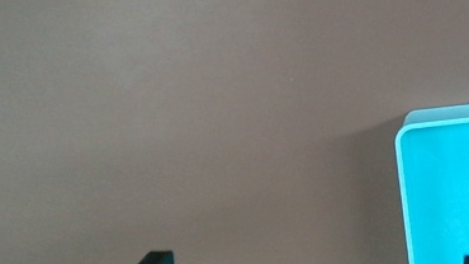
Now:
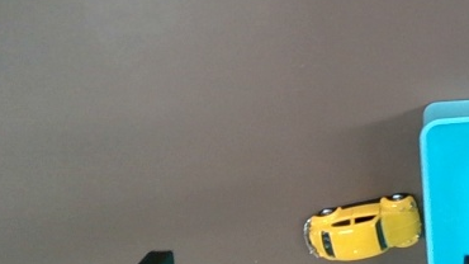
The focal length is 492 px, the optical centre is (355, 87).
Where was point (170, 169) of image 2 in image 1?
[169, 181]
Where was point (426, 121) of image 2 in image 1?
[404, 126]
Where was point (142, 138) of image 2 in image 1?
[143, 153]
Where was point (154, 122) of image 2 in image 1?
[153, 137]
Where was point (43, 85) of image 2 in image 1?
[50, 106]
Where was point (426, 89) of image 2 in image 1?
[407, 98]
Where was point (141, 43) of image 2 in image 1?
[140, 64]
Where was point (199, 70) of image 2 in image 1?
[194, 87]
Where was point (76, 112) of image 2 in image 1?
[81, 130]
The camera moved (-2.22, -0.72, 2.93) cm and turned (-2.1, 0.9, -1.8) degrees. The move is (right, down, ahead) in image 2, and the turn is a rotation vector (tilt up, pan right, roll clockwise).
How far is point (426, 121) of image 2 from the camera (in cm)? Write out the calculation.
Same point in image 1: (404, 126)
Lens distortion: small
Corrected for the turn = (404, 126) rotated by (2.1, -0.9, 1.8) degrees = (395, 109)
Shift in x = 395 - 426 = -31 px
Pixels from centre = 395 - 355 = 40 px
Depth = (focal length * move right - pixels from centre * move ahead) / shift = (492 * (-2.22) - 40 * 2.93) / (-31) = (-1092.24 - 117.2) / (-31) = -1209.44 / (-31) = 39.0 cm
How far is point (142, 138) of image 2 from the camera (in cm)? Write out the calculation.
Same point in image 1: (143, 153)
Lens distortion: small
Corrected for the turn = (143, 153) rotated by (2.1, -0.9, 1.8) degrees = (133, 128)
Shift in y = 128 - 138 = -10 px
Pixels from centre = 128 - 87 = 41 px
Depth = (focal length * move down - pixels from centre * move ahead) / shift = (492 * (-0.72) - 41 * 2.93) / (-10) = (-354.24 - 120.13) / (-10) = -474.37 / (-10) = 47.4 cm
